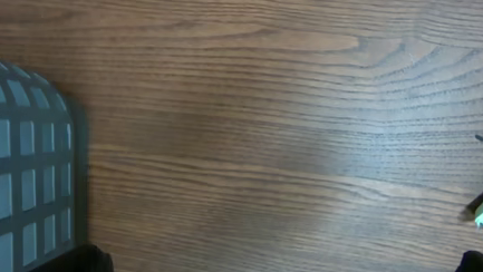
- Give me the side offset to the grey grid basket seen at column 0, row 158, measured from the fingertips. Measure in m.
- left by 0.17 m
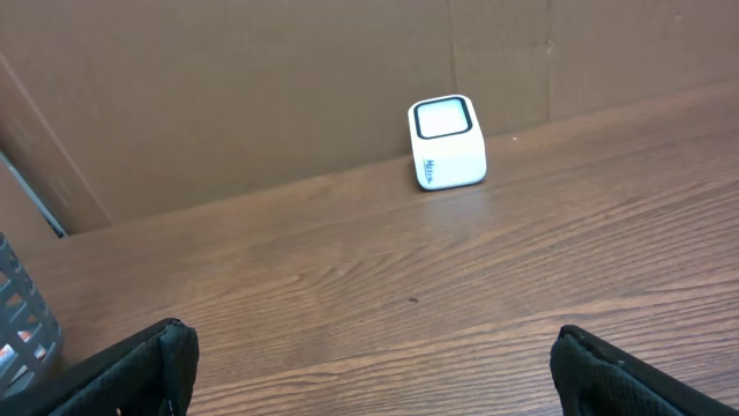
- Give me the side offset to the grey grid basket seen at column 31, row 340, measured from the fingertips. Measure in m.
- left by 0.27 m
